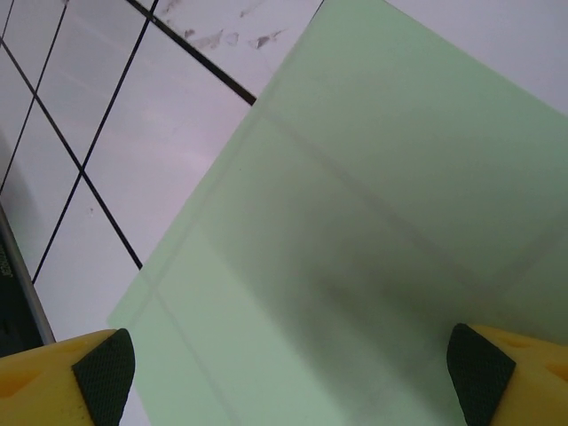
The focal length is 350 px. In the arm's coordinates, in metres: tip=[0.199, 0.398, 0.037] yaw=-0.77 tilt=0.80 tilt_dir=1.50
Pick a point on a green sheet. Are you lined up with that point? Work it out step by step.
Green sheet: pixel (382, 206)
Where the gripper would land if lowered vertically: (337, 328)
Gap right in the image ~ 0.018 m
Gap up in the image ~ 0.038 m
Image right, in the arm's axes = (cos(yaw), sin(yaw)) = (cos(-0.77), sin(-0.77)) = (0.718, -0.696)
Image up, in the arm's axes = (-sin(yaw), cos(yaw)) = (0.696, 0.718)
Move = gap right * image right + gap up * image up = 0.018 * (0.718, -0.696) + 0.038 * (0.696, 0.718) = (0.039, 0.015) m
Target = tip + move = (0.199, 0.398) + (0.039, 0.015) = (0.238, 0.413) m
Length of the move = sqrt(0.039**2 + 0.015**2) = 0.042 m
Lined up (within 0.02 m)? 0.042 >= 0.02, so no
